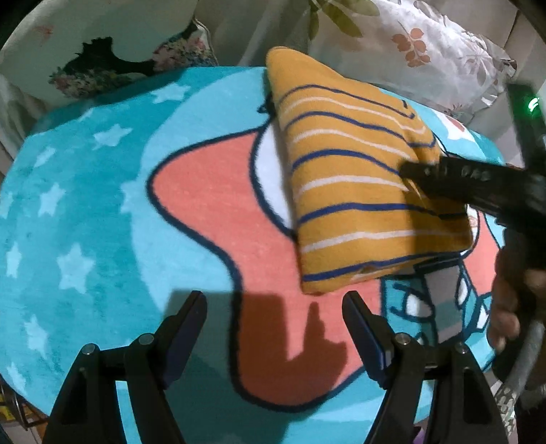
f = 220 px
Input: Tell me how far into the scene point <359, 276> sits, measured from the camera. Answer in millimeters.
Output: 154mm
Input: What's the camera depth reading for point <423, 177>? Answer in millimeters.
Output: 151mm
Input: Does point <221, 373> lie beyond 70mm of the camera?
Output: yes
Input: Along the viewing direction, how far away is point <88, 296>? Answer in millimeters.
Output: 139mm
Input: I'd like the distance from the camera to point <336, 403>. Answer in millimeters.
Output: 134mm
